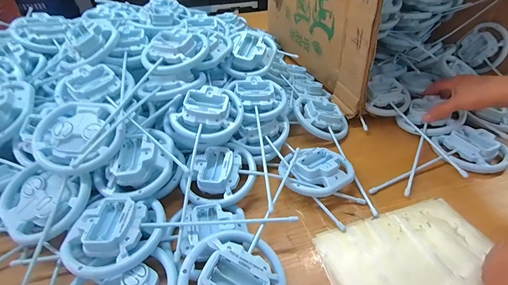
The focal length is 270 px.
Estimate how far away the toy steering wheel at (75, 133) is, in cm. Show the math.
Opposite edges: (32, 136), (124, 136)
Actual size ≈ 11.5 cm
Size in pixels = 124 - 32 = 92 px
Depth = focal length · actual size / size in pixels = 270 · 11.5 / 92 = 33.8 cm
